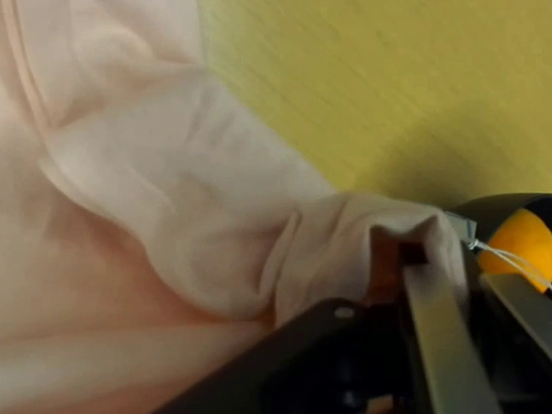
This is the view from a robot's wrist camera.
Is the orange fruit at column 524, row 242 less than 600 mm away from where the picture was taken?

Yep

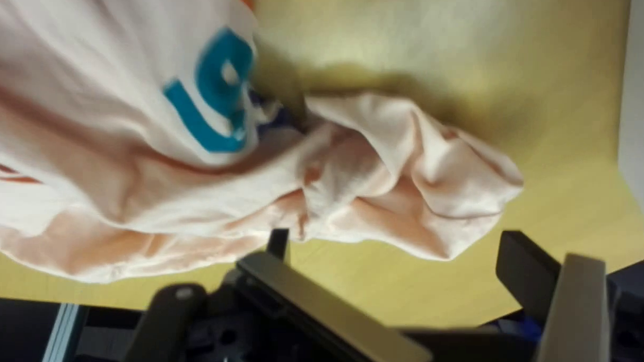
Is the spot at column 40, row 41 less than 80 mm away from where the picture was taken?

Nope

